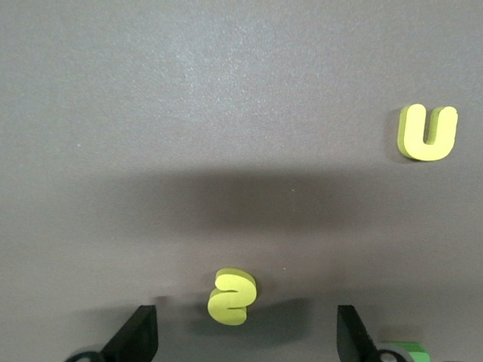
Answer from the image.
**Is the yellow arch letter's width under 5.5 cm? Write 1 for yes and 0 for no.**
1

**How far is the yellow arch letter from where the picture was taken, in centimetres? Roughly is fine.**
about 15 cm

